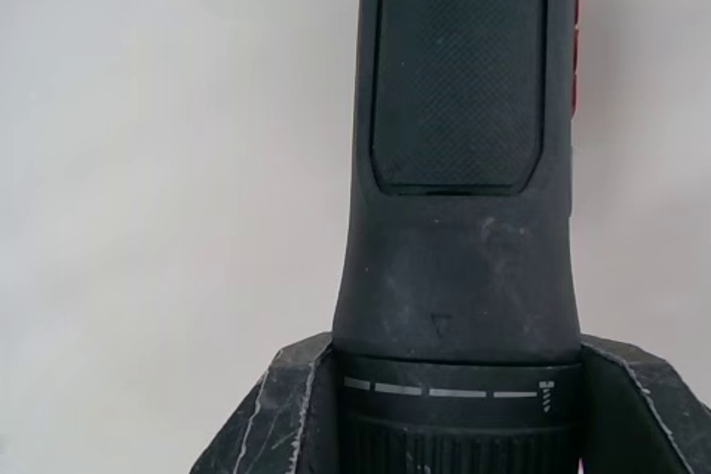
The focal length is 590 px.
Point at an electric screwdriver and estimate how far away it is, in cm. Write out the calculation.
Pixel: (456, 333)
Endpoints: (345, 268), (570, 268)
Span in the image = 570 - 345 = 225 px
Physical span ≈ 3.1 cm
Depth = focal length * physical span / span in the image = 590 * 3.1 / 225 = 8.1 cm
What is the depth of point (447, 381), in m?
0.08
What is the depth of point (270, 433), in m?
0.07
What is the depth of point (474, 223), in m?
0.08
